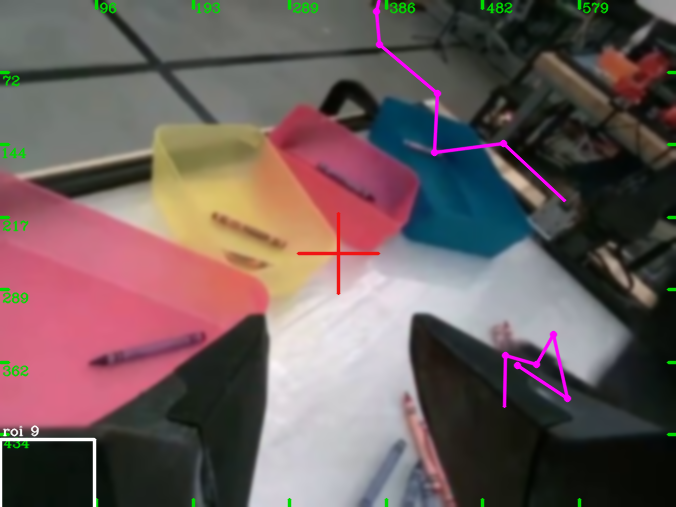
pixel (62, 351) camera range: 32.6 cm.
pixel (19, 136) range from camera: 154.1 cm.
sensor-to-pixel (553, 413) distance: 6.3 cm.
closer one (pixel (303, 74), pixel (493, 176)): Pixel (493, 176).
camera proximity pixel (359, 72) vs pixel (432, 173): Pixel (432, 173).
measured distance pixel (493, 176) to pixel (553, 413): 77.8 cm.
